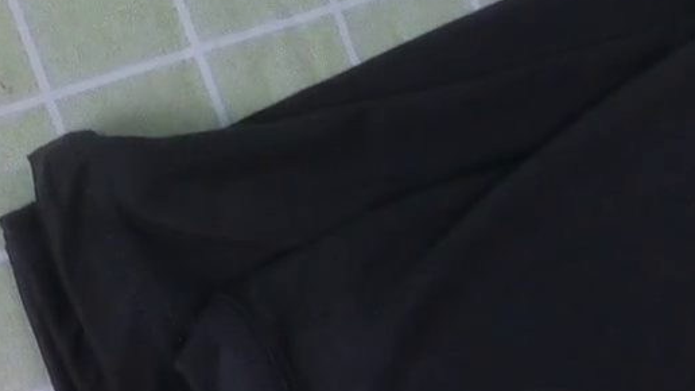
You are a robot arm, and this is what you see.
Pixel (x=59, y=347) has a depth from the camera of 33.1 centimetres.
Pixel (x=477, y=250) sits 34.5 centimetres from the camera.
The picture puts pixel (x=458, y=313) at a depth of 34.3 centimetres.
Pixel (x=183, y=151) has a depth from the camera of 33.2 centimetres.
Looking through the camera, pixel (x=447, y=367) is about 34.4 centimetres away.
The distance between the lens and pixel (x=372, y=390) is 33.0 centimetres.
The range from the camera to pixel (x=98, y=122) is 34.9 centimetres.
